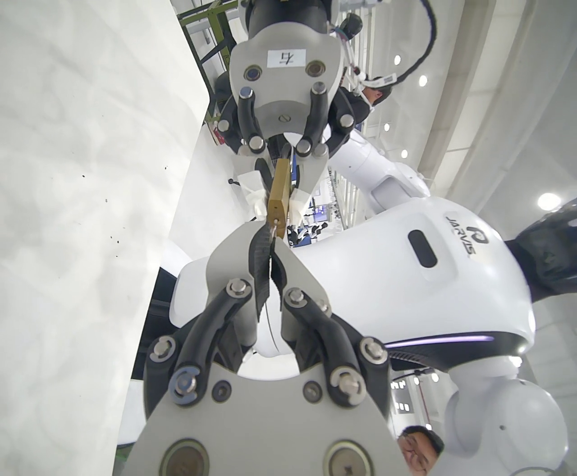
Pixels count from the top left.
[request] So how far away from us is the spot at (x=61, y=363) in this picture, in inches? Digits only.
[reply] 7.0
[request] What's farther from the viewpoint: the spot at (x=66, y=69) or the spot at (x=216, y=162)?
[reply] spot at (x=216, y=162)
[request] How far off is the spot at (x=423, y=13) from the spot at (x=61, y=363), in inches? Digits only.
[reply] 217.5
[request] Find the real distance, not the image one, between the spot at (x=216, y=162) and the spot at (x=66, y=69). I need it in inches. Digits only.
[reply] 81.9
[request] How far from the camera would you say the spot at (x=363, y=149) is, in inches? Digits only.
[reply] 18.3
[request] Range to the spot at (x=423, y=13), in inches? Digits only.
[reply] 123.3
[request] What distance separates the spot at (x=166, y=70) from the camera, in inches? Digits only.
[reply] 15.8
